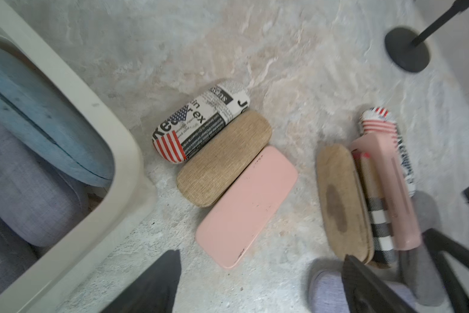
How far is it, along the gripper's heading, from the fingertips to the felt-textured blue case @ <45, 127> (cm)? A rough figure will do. 8 cm
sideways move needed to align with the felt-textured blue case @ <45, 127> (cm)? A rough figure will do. left 17 cm
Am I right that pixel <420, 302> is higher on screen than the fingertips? no
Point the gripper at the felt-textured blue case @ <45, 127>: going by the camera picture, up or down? up
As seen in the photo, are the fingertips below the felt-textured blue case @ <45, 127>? yes
